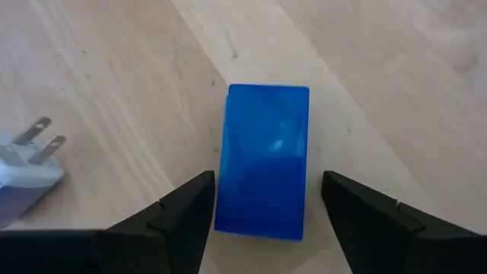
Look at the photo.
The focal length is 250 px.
Edge to edge, the blue block @ (261, 196) spans 31 mm.
A ruler laid along the blue block @ (261, 196) would read about 54 mm.
The distance between the lens and the blue block @ (261, 196) is 86 mm.
